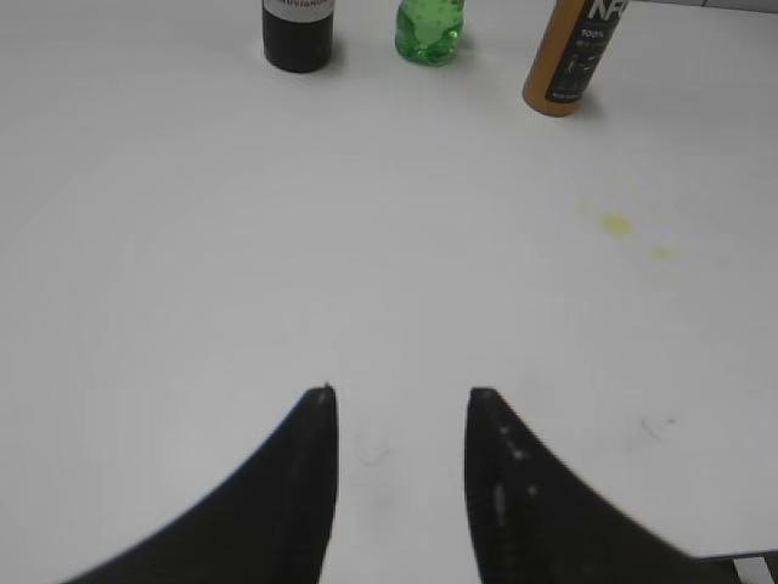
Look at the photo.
Working leftmost-first in the camera view, which should be grasped before the other, the wine bottle at (296, 24) or the green soda bottle at (428, 23)? Format: JSON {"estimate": "the wine bottle"}
A hand sweeping in sideways from the left side of the frame would come level with which one first, the wine bottle at (296, 24) or the green soda bottle at (428, 23)? Format: JSON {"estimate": "the wine bottle"}
